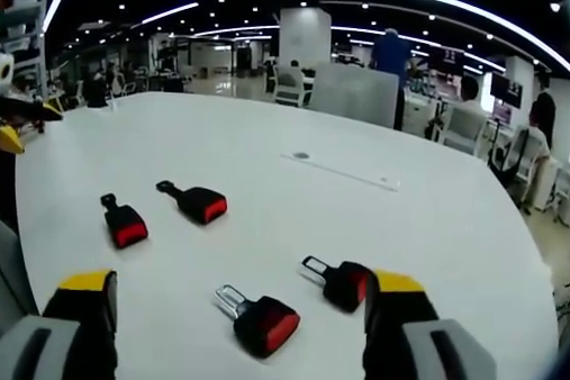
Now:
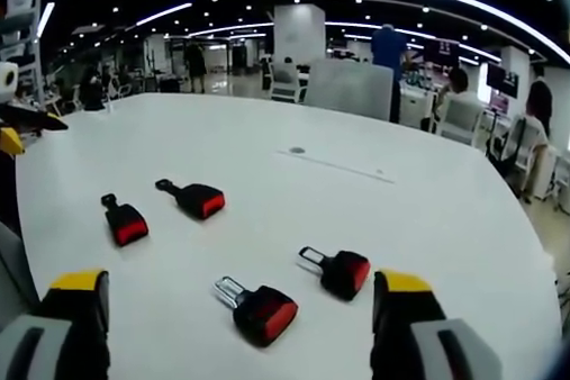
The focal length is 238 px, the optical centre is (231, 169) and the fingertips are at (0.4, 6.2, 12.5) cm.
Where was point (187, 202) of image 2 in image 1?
[188, 206]
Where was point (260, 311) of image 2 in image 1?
[261, 322]
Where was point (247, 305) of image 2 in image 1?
[249, 315]
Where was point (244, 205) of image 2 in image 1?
[246, 210]
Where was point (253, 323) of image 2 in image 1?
[254, 334]
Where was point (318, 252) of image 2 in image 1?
[322, 262]
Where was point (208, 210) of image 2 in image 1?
[210, 215]
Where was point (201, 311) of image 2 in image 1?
[202, 320]
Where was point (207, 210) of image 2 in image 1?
[209, 215]
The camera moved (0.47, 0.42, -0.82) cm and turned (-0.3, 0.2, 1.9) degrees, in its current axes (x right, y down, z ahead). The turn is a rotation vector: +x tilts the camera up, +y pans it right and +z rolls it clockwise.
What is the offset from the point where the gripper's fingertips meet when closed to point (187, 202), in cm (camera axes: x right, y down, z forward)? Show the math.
Same point in image 1: (188, 206)
Lens distortion: small
With the camera's turn undone = (188, 206) rotated by (0.3, -0.2, -1.9) degrees = (188, 206)
Disparity in y = 206 - 202 = 4 px, too small to triangulate
Depth ~ 35.7 cm
Right of the camera ~ -6.9 cm
Down from the camera ~ 5.1 cm
From the fingertips = (right, down, depth) - fingertips = (-6.9, 5.1, 35.7) - (0.4, 6.2, 12.5) = (-7.3, -1.1, 23.2) cm
Between the fingers? no
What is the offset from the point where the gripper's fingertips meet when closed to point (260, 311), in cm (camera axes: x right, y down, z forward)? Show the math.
Same point in image 1: (261, 322)
Lens distortion: too large to triangulate
Depth ~ 18.1 cm
Right of the camera ~ 2.5 cm
Down from the camera ~ 12.6 cm
From the fingertips = (right, down, depth) - fingertips = (2.5, 12.6, 18.1) - (0.4, 6.2, 12.5) = (2.1, 6.4, 5.6) cm
Between the fingers? no
